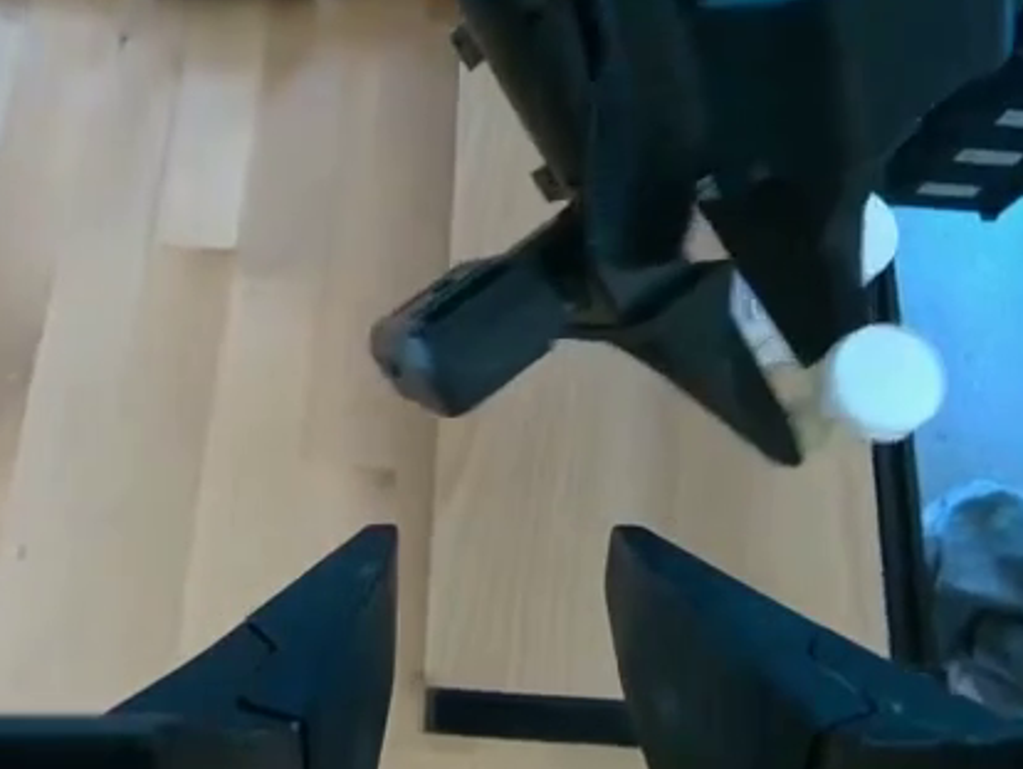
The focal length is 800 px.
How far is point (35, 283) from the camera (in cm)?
42.4
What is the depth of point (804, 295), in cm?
22.0
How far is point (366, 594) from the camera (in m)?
0.083
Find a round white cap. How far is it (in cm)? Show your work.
Location: (883, 367)
Edges: (826, 383), (945, 383)
Size in the image = 945 - 826 = 119 px
Physical size ≈ 2.8 cm
Distance = focal length * physical size / size in the image = 800 * 2.8 / 119 = 18.8 cm
